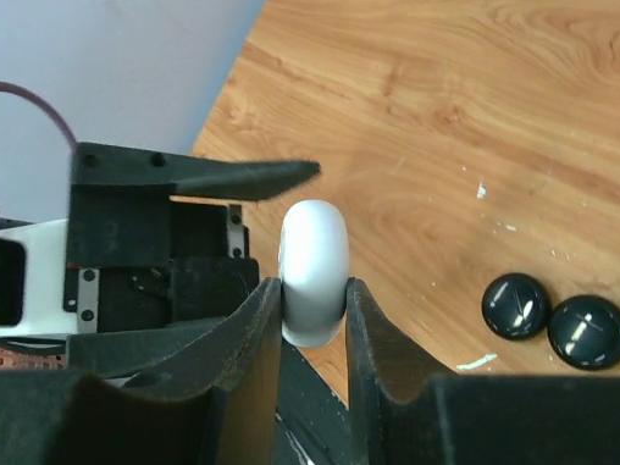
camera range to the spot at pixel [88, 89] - 0.670 m.
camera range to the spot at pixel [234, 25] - 0.732 m.
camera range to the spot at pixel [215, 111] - 0.728 m.
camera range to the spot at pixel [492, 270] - 0.363 m.
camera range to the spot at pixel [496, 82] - 0.400 m.
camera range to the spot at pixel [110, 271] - 0.248 m.
